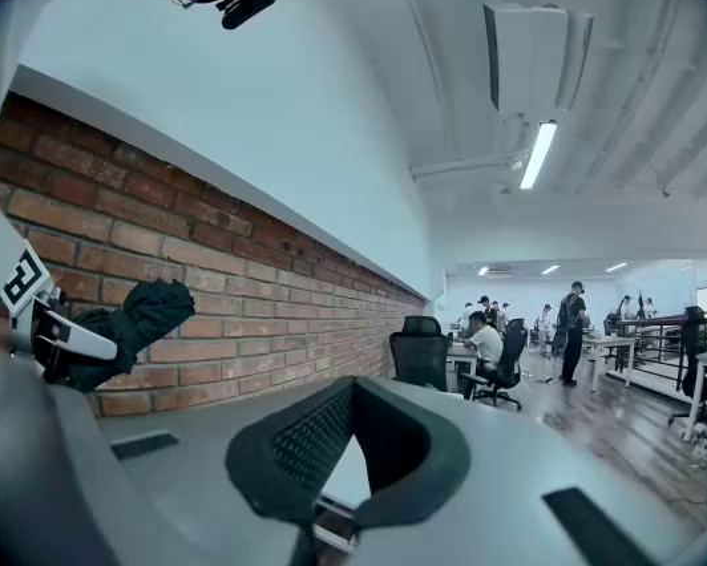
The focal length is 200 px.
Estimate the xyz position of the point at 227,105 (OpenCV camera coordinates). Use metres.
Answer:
(-0.283, -0.389, 0.310)

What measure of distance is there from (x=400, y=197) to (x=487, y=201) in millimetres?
2364

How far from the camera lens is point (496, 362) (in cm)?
200.9

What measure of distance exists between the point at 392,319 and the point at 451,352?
0.905 meters

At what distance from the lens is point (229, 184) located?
1.311 ft

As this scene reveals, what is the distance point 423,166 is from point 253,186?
6.876 feet

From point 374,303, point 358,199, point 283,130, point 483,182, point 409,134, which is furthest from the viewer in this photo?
point 483,182

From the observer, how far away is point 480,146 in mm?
1852

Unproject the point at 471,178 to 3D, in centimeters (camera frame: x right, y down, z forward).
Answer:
(161.9, -142.7, 231.5)

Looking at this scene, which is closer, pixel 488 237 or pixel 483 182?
pixel 483 182

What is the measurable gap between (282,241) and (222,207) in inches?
9.29

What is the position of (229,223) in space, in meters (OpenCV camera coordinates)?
(-0.347, -0.162, 0.497)

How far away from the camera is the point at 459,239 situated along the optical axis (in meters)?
3.117

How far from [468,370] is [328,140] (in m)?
2.416

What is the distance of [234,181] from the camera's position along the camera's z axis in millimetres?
391

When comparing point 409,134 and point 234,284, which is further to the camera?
point 409,134

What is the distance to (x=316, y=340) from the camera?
0.848 metres

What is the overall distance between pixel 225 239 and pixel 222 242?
0.47 inches

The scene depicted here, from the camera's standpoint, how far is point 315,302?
84.2 cm

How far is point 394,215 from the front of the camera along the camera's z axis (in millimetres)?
1375

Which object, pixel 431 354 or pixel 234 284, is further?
pixel 431 354

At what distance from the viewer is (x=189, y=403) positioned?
1.251ft

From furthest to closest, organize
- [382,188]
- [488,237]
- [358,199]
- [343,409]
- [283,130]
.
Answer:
[488,237]
[382,188]
[358,199]
[283,130]
[343,409]
